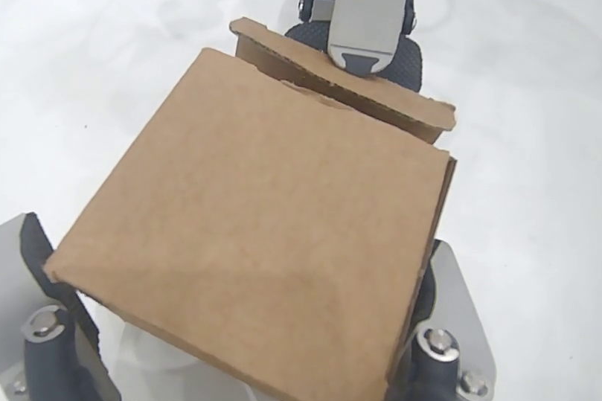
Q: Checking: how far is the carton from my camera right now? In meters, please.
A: Its depth is about 0.090 m.
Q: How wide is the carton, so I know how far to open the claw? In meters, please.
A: Looks like 0.085 m.
